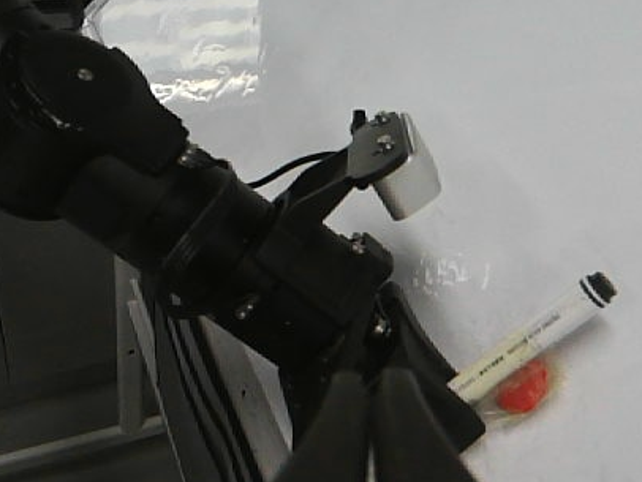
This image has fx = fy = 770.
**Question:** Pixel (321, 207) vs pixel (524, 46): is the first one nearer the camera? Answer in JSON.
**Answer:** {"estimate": true}

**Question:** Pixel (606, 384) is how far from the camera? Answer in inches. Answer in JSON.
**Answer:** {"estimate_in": 13.3}

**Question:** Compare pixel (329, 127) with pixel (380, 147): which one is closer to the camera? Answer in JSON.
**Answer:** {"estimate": "pixel (380, 147)"}

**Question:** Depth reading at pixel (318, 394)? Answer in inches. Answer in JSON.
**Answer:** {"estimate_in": 13.2}

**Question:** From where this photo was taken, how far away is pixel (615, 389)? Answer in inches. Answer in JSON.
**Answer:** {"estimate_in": 13.2}

